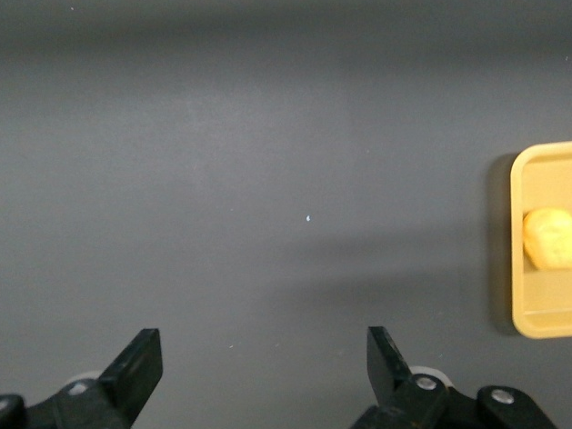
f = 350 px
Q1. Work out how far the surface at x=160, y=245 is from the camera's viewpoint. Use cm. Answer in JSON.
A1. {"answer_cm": 50.0}

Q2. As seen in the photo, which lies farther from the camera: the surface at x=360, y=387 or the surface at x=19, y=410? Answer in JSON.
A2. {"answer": "surface at x=360, y=387"}

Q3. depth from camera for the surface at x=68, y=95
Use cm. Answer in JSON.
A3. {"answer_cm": 47.8}

